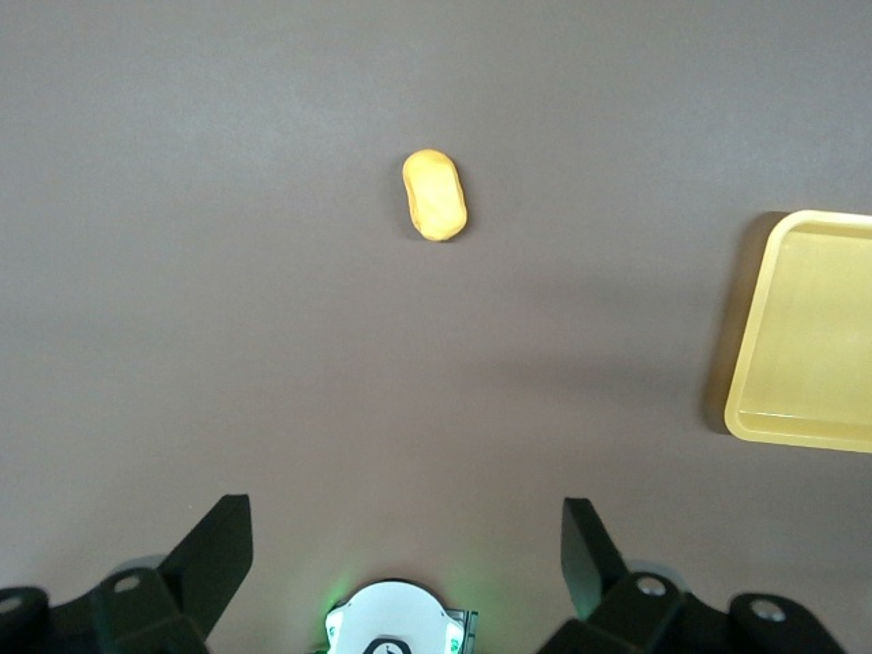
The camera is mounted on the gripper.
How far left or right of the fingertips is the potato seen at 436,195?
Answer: 0.6 centimeters to the right
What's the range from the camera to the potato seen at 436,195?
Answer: 52.4 centimeters
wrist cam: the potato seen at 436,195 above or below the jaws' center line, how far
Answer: 16.6 centimeters up
